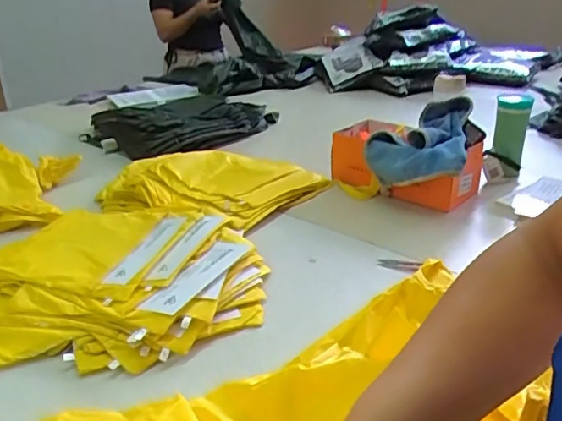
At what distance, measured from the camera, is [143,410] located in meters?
0.59

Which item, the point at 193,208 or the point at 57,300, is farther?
the point at 193,208

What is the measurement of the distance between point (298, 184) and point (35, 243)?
0.60m

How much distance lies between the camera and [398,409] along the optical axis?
1.035 ft

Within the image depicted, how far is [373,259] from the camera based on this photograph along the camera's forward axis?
39.01 inches

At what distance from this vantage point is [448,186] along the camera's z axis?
3.835 ft

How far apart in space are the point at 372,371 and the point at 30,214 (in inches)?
32.10

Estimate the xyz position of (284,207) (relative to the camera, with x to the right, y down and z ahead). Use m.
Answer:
(0.009, -0.007, 1.197)

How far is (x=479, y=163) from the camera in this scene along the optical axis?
125.2 centimetres

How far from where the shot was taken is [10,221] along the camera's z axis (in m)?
1.07

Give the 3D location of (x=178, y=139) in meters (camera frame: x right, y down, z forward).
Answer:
(-0.302, -0.208, 1.565)

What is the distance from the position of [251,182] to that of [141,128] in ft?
1.43

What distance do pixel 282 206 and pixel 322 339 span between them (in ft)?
1.80

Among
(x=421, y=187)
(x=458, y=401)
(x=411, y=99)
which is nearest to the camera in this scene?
(x=458, y=401)

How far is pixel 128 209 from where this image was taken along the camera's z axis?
45.16 inches

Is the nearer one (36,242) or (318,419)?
(318,419)

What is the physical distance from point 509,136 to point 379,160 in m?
0.39

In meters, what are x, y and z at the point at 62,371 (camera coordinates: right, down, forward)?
(-0.287, 0.212, 0.699)

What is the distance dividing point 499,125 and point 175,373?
3.476 feet

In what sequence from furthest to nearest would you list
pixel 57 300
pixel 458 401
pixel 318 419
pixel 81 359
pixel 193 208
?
1. pixel 193 208
2. pixel 57 300
3. pixel 81 359
4. pixel 318 419
5. pixel 458 401

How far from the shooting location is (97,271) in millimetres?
849

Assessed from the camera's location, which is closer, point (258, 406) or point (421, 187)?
point (258, 406)

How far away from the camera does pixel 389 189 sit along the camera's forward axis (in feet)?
4.01
